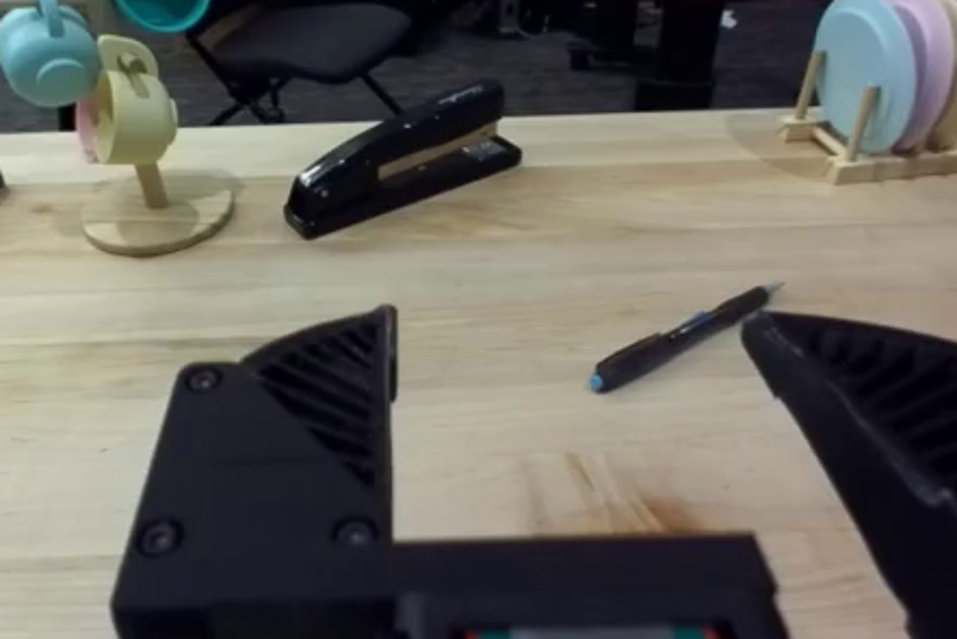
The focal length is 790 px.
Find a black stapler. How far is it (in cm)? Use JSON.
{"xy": [431, 150], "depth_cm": 54.4}
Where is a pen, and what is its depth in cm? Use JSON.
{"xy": [657, 347], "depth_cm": 40.4}
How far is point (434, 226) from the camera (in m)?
0.51
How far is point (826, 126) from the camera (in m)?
0.60
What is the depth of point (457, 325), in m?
0.43
